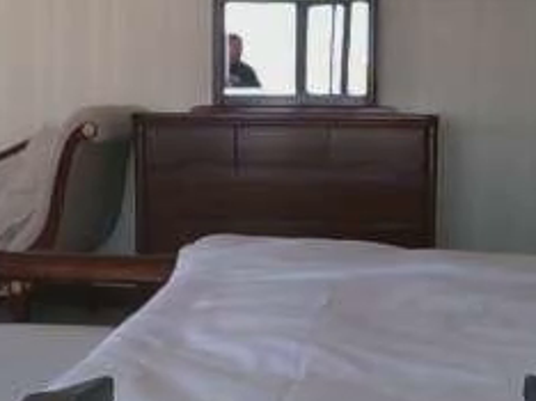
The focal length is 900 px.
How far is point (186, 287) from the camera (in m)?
1.525
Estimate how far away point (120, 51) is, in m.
3.904
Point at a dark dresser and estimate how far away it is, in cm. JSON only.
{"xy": [218, 170], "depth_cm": 342.2}
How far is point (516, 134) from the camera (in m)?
3.731
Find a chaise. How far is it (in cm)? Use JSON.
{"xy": [46, 193], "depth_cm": 326.0}
